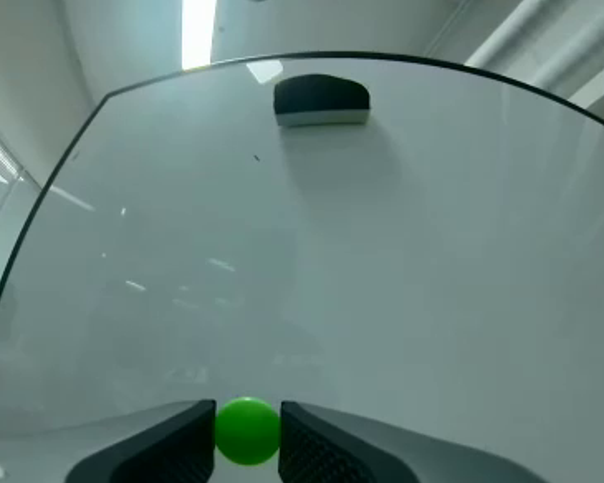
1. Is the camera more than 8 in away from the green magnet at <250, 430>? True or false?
False.
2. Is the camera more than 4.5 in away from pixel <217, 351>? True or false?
True.
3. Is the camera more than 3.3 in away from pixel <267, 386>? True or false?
True.
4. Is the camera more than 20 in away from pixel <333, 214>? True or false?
False.
